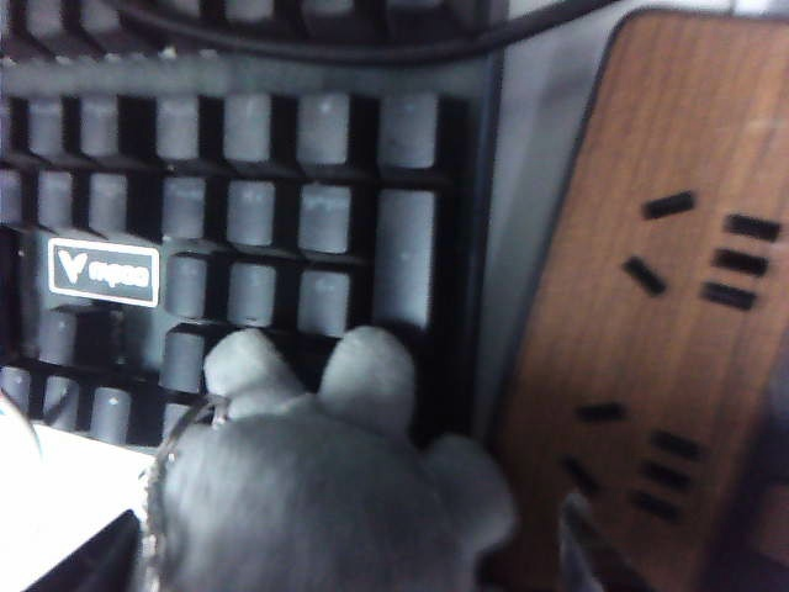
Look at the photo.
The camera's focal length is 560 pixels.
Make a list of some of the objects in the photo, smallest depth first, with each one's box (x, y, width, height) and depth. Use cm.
- gray plush toy: [159, 327, 356, 265]; 8.6 cm
- brown wooden power strip: [493, 11, 296, 581]; 10.6 cm
- black cable: [104, 0, 517, 65]; 11.4 cm
- black keyboard: [0, 0, 501, 445]; 14.6 cm

